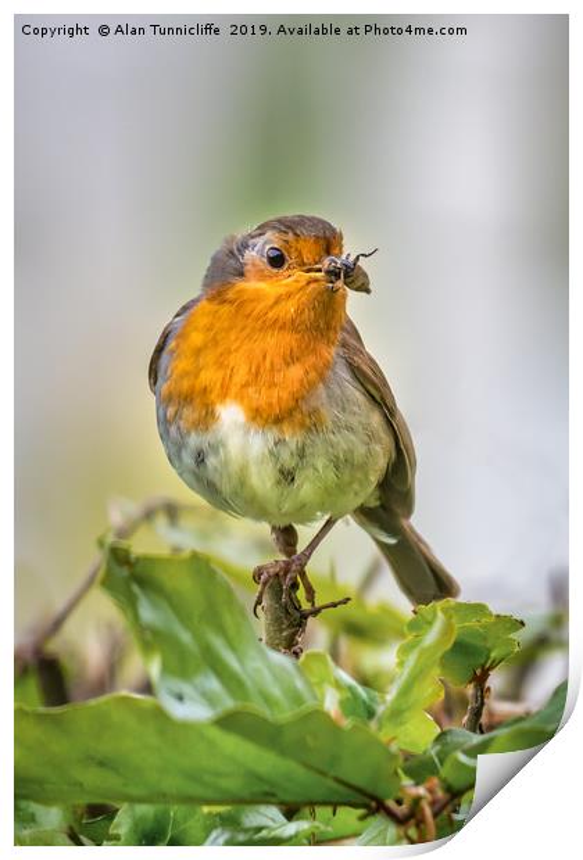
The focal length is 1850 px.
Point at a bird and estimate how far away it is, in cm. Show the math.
Location: (290, 404)
Edge pixels: (224, 240), (412, 604)
Span in the image = sqrt((412 - 224)^2 + (604 - 240)^2) = 410 px
Real span ≈ 10.8 cm
Depth = focal length * real span / span in the image = 1850 * 10.8 / 410 = 48.7 cm
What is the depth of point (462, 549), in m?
0.501
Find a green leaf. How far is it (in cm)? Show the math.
Location: (196, 756)
Edge pixels: (15, 751), (396, 764)
Span in the image = sqrt((396 - 15)^2 + (764 - 751)^2) = 381 px
Real span ≈ 9.4 cm
Depth = focal length * real span / span in the image = 1850 * 9.4 / 381 = 45.6 cm
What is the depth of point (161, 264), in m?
0.491
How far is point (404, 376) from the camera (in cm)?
49.4
